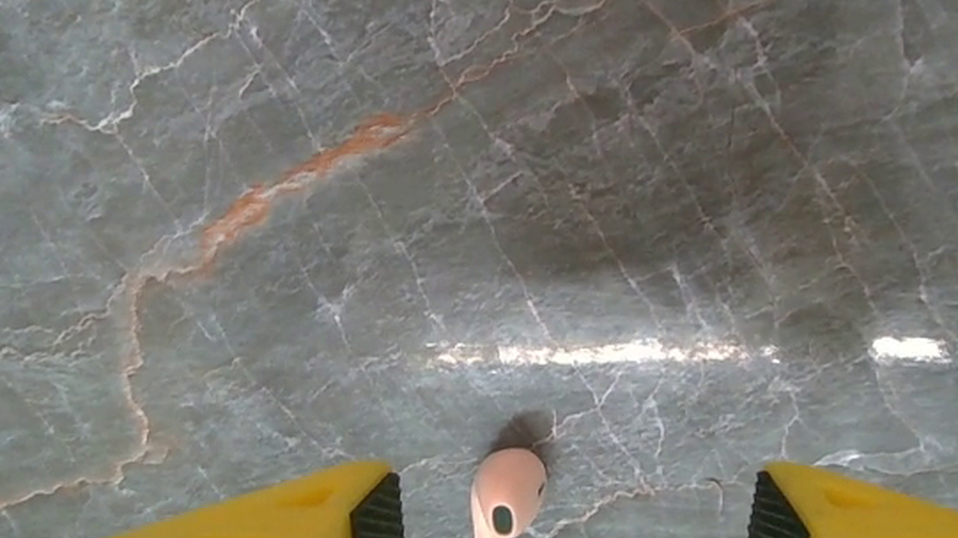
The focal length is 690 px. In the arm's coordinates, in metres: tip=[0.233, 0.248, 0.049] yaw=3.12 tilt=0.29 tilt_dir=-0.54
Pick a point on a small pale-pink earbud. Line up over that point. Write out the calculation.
Small pale-pink earbud: at (509, 485)
Going straight down, the gripper lands at: (624, 371)
Offset right in the image: about -0.019 m
Offset up in the image: about -0.020 m
Image right, in the arm's axes = (cos(yaw), sin(yaw)) = (cos(3.12), sin(3.12)) = (-1.000, 0.022)
Image up, in the arm's axes = (-sin(yaw), cos(yaw)) = (-0.022, -1.000)
Move = offset right * image right + offset up * image up = -0.019 * (-1.000, 0.022) + (-0.020) * (-0.022, -1.000) = (0.019, 0.020) m
New position = tip + move = (0.233, 0.248) + (0.019, 0.020) = (0.252, 0.268) m
Length of the move = sqrt(0.019^2 + 0.020^2) = 0.028 m
Lined up to begin with (within 0.02 m)? 0.028 >= 0.02, so no
